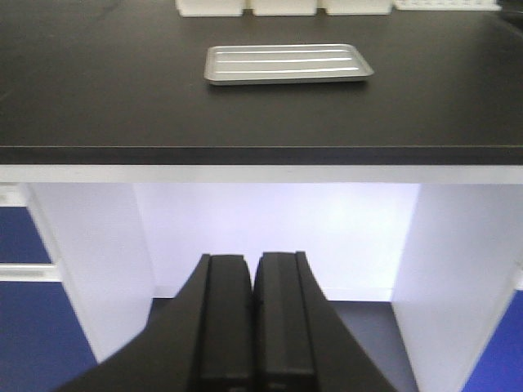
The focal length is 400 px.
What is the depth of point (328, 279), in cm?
117.0
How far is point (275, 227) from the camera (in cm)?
105.9
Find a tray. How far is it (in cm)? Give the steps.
Location: (287, 64)
Opposite edges: (204, 66), (367, 63)
Size in pixels = sqrt((367 - 204)^2 + (66 - 63)^2) = 163 px
Physical size ≈ 24.4 cm
Distance = focal length * physical size / size in pixels = 400 * 24.4 / 163 = 59.9 cm
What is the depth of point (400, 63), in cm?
63.1
